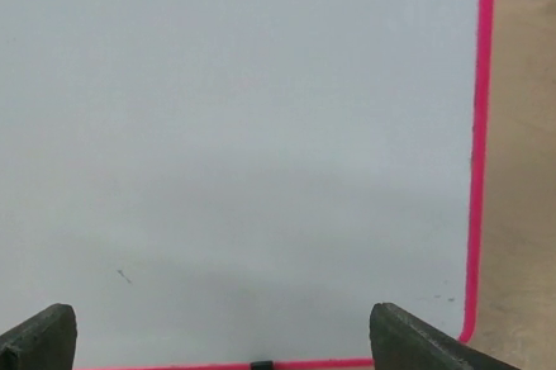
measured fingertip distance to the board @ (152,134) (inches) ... 5
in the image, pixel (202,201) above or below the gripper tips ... above
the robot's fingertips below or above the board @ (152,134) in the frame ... below
